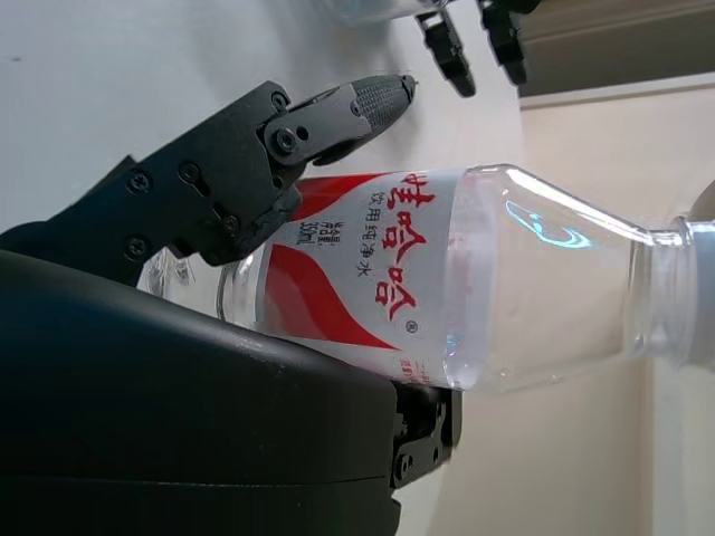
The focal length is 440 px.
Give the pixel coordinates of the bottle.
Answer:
[447, 302]

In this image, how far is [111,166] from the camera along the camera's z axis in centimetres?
19.2

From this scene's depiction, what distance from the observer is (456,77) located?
1.273ft

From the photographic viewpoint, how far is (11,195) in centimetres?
16.1

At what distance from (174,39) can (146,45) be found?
0.058 ft

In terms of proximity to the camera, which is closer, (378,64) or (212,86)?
(212,86)

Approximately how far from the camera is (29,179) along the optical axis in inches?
6.51

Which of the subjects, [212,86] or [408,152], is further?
[408,152]

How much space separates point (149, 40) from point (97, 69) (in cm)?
3.3

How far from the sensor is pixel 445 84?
0.52 meters

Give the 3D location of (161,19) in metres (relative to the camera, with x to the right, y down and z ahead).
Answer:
(-0.100, -0.122, 0.211)

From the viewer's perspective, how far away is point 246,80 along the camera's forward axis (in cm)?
26.0

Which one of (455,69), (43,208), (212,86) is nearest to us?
(43,208)

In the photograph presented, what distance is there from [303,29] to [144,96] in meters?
0.14

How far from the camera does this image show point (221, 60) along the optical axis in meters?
0.24

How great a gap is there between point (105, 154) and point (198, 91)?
2.57 inches

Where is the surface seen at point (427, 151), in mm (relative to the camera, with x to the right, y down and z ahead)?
(66, -129, 481)

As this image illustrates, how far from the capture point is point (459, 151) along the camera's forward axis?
1.887 feet
